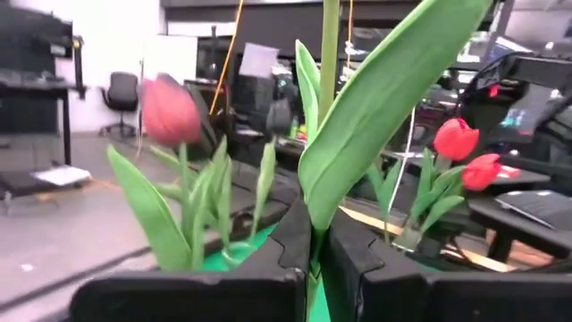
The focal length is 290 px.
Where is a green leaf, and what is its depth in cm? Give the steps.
Position in the image: (404, 66)
Opposite edges: (353, 76), (406, 117)
Size in the image = sqrt((406 - 353)^2 + (117 - 76)^2) = 67 px
True size ≈ 1.8 cm
Depth = focal length * true size / size in the image = 290 * 1.8 / 67 = 7.8 cm
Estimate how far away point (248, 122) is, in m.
2.792
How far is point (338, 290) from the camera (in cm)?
7.5
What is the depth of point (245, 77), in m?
3.790
